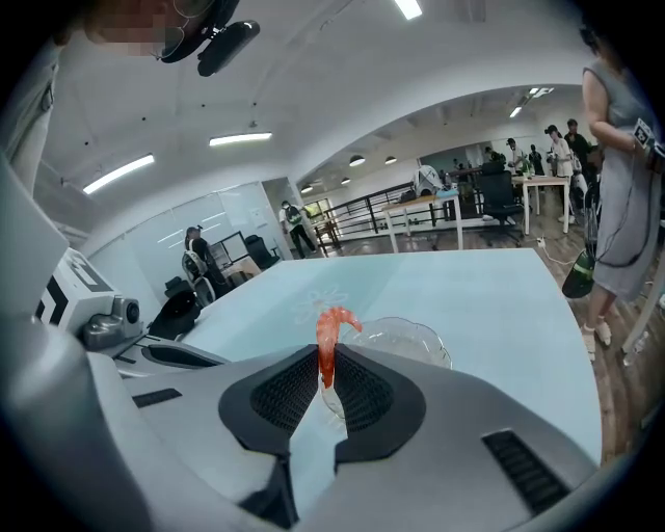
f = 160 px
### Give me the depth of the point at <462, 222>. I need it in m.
2.14 meters.

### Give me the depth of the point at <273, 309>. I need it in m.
0.46 meters.

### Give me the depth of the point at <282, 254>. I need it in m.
3.78 meters.

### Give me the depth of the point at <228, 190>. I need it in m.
2.92 meters.

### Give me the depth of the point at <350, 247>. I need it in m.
3.31 meters.

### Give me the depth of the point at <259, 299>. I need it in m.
0.56 meters.

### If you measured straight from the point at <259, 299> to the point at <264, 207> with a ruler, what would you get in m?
3.59 meters.

